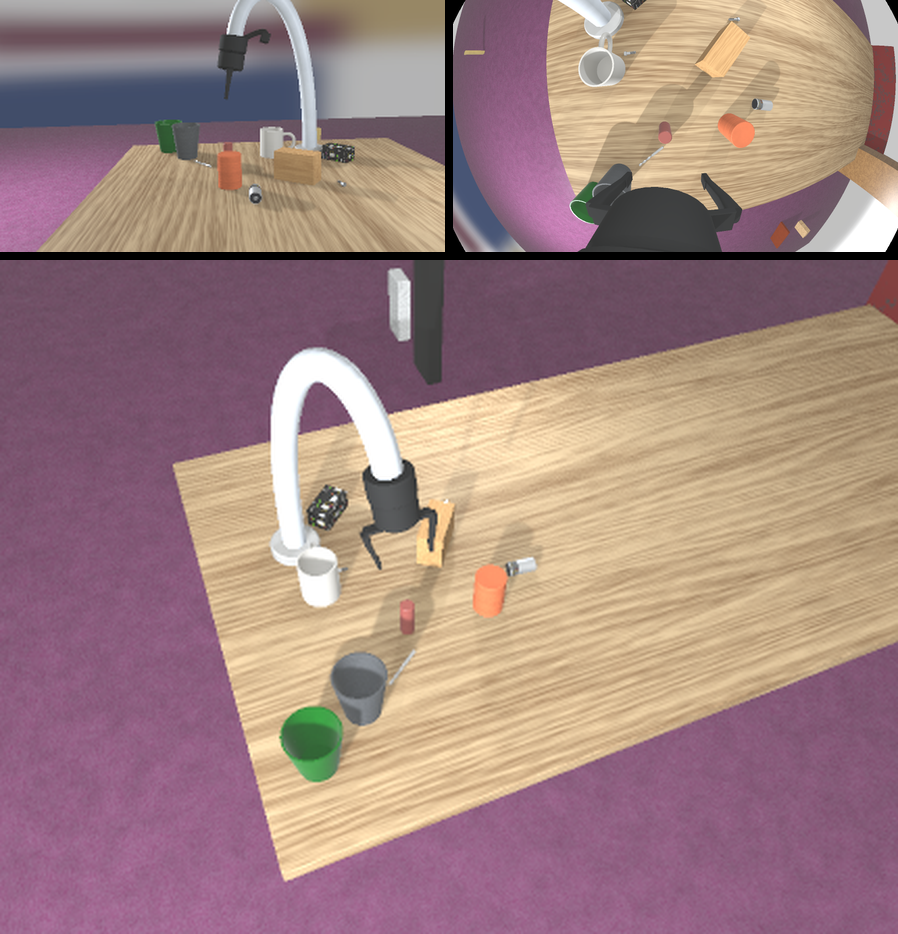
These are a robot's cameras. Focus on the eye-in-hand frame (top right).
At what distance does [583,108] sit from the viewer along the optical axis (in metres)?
0.309

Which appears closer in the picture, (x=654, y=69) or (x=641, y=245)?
(x=641, y=245)

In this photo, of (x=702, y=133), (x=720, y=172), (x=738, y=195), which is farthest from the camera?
(x=738, y=195)

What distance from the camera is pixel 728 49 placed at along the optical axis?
0.772 ft

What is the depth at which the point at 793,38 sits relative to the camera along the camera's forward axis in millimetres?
295

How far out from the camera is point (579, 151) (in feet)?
1.107

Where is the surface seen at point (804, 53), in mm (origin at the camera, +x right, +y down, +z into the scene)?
(393, -222, 309)

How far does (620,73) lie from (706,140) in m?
0.241

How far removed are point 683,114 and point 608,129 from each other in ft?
0.575

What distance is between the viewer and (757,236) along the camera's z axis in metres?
1.603

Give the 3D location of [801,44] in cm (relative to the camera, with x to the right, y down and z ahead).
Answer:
(38.1, -24.5, 30.1)

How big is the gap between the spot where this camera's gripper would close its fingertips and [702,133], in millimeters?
206

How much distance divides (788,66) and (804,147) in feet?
0.970

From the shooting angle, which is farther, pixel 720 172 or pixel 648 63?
pixel 720 172

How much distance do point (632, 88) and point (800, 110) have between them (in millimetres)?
484

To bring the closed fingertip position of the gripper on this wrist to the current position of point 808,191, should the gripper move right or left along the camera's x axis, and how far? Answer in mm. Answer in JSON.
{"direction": "right", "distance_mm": 1957}

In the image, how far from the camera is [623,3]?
0.249 meters

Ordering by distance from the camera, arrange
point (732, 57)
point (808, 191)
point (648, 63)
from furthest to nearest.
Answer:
point (808, 191) → point (648, 63) → point (732, 57)

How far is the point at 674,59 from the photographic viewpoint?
29.9cm

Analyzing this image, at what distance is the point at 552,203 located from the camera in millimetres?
1157

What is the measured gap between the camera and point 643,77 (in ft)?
0.996

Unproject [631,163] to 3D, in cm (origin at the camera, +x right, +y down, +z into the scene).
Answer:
(-10.8, 9.1, 35.7)

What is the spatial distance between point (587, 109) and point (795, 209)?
269.2cm

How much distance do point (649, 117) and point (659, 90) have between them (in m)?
0.063

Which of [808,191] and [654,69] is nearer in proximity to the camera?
[654,69]

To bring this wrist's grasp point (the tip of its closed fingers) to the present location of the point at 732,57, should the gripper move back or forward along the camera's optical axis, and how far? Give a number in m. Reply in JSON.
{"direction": "forward", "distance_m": 0.079}

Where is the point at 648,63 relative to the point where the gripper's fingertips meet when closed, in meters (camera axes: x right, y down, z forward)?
(-0.045, -0.186, 0.136)
